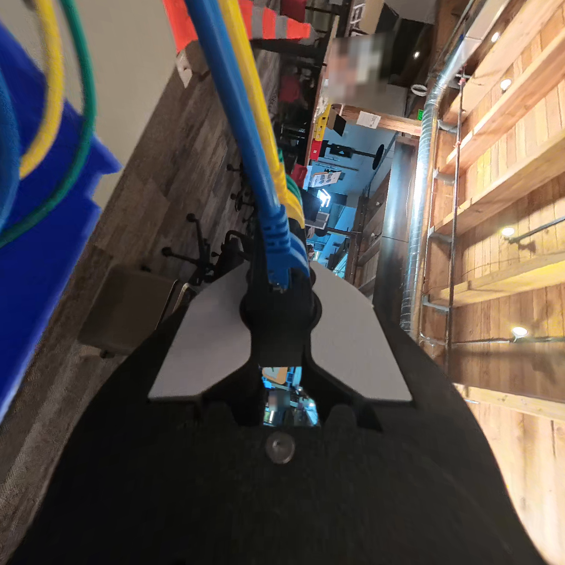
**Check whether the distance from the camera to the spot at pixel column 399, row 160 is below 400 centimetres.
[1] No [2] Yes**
[1] No

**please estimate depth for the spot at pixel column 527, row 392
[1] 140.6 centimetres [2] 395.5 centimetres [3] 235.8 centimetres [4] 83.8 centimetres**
[3] 235.8 centimetres

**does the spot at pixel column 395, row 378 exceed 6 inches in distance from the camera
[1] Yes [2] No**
[2] No

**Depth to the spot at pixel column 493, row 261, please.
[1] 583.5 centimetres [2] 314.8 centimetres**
[2] 314.8 centimetres

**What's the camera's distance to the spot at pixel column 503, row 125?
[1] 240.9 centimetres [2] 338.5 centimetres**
[2] 338.5 centimetres

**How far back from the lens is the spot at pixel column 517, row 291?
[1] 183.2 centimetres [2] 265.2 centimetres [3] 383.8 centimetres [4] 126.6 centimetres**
[2] 265.2 centimetres

